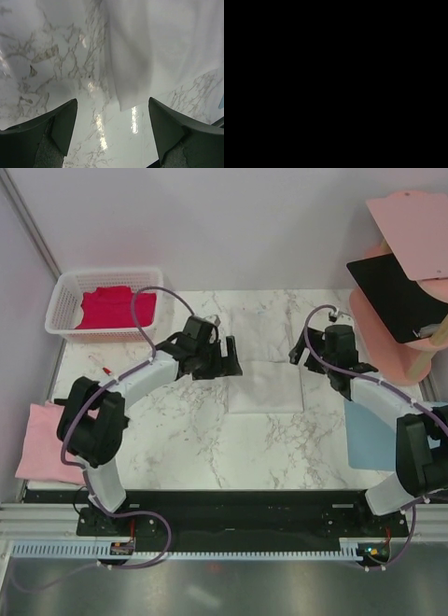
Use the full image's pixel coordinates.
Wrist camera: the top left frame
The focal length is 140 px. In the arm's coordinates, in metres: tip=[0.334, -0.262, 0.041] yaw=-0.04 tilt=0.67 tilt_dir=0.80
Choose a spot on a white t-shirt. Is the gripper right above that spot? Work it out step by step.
White t-shirt: at (157, 45)
Spot straight below the gripper: (101, 91)
Gap right in the picture: about 0.078 m
Gap up in the picture: about 0.052 m
Picture right, in the arm's axes = (cos(yaw), sin(yaw)) = (cos(-0.04), sin(-0.04)) = (0.999, -0.040)
Picture up, in the arm's axes = (-sin(yaw), cos(yaw)) = (0.040, 0.999)
Move = gap right * picture right + gap up * picture up = 0.078 * (0.999, -0.040) + 0.052 * (0.040, 0.999) = (0.080, 0.049) m
New position = tip + move = (0.334, -0.262) + (0.080, 0.049) = (0.414, -0.213) m
Length of the move = sqrt(0.080^2 + 0.049^2) = 0.094 m
Lined up (within 0.02 m)? 0.094 >= 0.02, so no
